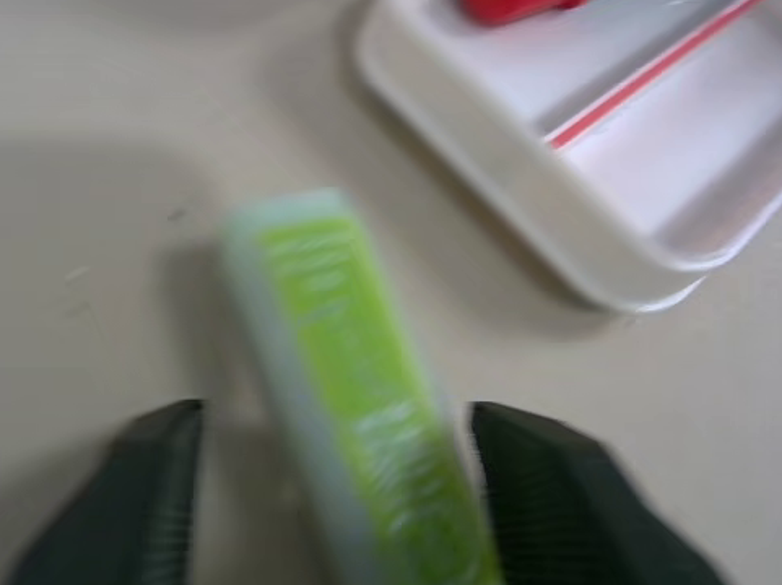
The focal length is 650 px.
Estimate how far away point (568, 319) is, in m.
0.138
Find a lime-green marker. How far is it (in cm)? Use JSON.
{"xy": [376, 465], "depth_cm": 9.3}
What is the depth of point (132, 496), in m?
0.072
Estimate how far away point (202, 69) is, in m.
0.134
